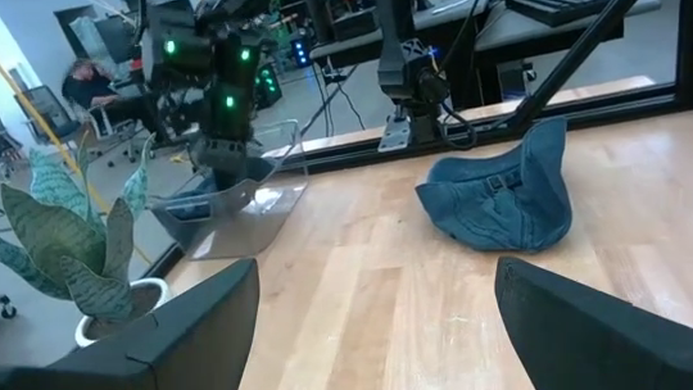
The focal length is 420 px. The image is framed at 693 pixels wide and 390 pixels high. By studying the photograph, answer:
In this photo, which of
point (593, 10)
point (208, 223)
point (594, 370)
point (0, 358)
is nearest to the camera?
point (594, 370)

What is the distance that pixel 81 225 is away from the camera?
0.334 meters

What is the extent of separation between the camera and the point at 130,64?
4213 millimetres

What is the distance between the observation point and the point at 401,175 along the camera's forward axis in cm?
65.7

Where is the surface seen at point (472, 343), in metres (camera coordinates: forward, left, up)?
(0.347, -0.105, -0.123)

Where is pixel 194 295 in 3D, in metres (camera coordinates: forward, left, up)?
(0.082, 0.030, -0.020)

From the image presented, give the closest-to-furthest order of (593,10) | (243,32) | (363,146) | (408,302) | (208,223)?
1. (408,302)
2. (243,32)
3. (208,223)
4. (363,146)
5. (593,10)

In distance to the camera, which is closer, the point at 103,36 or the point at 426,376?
the point at 426,376

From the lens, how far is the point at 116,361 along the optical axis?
0.188 feet

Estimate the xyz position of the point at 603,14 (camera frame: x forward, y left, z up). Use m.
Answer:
(0.558, -0.340, 0.239)

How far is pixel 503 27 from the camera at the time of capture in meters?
1.071

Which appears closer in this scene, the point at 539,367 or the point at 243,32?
the point at 539,367

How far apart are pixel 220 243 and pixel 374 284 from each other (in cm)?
24.0

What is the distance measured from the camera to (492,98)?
1.059 metres

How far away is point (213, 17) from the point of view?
0.450 metres

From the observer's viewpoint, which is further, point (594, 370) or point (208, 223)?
point (208, 223)

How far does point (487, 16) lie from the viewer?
1154mm

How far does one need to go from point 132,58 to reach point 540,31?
4.421 m

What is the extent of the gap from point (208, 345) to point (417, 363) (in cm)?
30.3

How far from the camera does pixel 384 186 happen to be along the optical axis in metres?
0.638

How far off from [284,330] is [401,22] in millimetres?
462

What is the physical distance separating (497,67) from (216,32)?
0.785 meters

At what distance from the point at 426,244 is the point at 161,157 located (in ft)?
14.743
